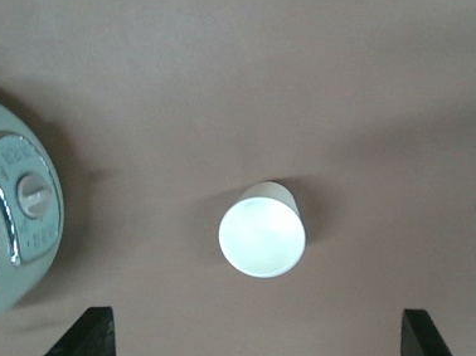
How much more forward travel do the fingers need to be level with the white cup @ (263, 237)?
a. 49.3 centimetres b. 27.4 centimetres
b. 27.4 centimetres
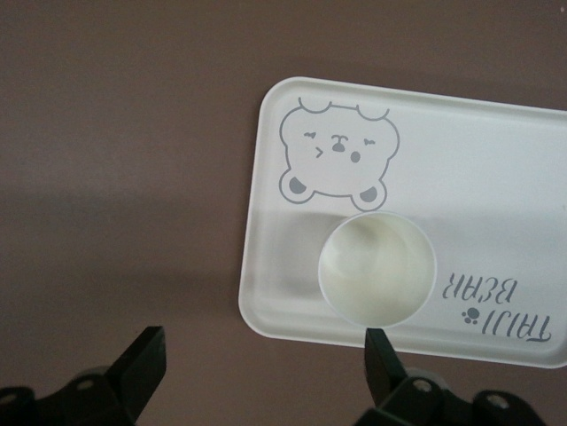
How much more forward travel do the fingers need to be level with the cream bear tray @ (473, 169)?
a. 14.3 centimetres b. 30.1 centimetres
a. 14.3 centimetres
